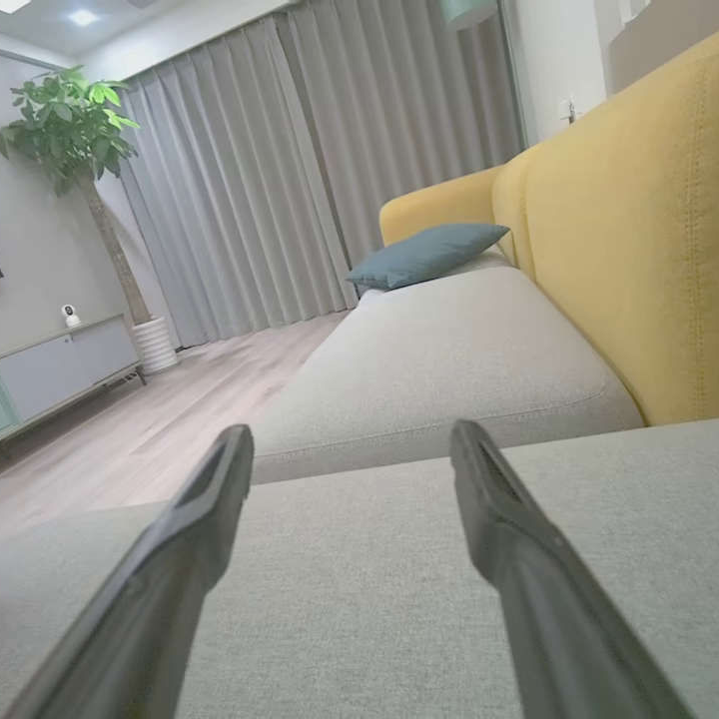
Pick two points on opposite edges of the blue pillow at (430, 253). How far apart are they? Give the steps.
Real size ≈ 52.4 cm
Edge pixels: (359, 286), (494, 224)
Apparent size = sqrt((494 - 359)^2 + (286 - 224)^2) = 149 px
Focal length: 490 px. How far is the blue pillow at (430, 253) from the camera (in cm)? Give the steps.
Depth = focal length * real size / apparent size = 490 * 52.4 / 149 = 172.3 cm
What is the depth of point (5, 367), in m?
2.306
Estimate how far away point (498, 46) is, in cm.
307.4
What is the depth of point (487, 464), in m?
0.094
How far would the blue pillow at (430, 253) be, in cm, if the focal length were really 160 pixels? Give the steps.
Depth = focal length * real size / apparent size = 160 * 52.4 / 149 = 56.3 cm
